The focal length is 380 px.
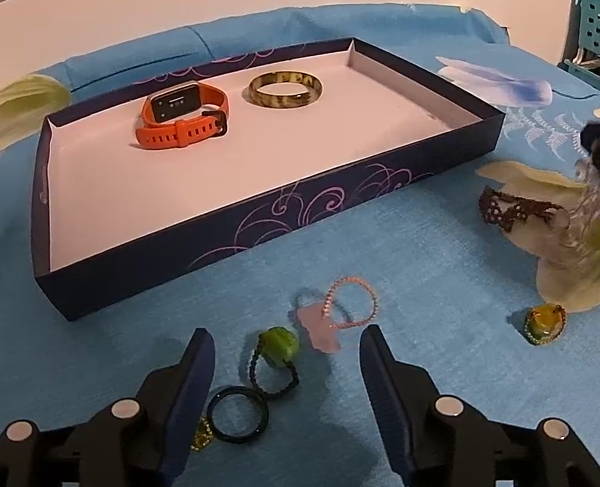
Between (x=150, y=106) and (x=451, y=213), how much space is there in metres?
0.220

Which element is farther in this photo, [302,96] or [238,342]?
[302,96]

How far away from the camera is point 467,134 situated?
8.41 inches

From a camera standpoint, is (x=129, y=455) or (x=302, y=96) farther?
(x=302, y=96)

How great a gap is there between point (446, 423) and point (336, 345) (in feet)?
0.250

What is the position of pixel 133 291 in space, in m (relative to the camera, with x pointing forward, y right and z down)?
(0.157, -0.075, 0.022)

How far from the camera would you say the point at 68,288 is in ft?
0.445

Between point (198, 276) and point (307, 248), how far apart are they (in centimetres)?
5.3

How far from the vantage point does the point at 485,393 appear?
0.129 meters

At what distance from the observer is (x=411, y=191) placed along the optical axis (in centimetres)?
21.3

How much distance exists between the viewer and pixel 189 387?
89 millimetres

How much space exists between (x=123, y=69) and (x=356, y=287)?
1.028 feet

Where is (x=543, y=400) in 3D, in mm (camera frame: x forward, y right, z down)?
(124, 103, 66)

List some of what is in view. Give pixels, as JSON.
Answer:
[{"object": "orange watch", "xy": [184, 114]}, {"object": "clear bead bracelet", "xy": [587, 207]}, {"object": "green bead ring", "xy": [278, 344]}, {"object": "mottled bangle", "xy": [286, 91]}, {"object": "pink bracelet", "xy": [353, 304]}, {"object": "dark brown bead bracelet", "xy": [512, 209]}]

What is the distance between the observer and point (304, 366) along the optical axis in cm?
14.0

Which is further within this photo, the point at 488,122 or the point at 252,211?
the point at 488,122

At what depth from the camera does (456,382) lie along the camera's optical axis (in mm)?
133

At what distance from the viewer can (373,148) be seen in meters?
0.243
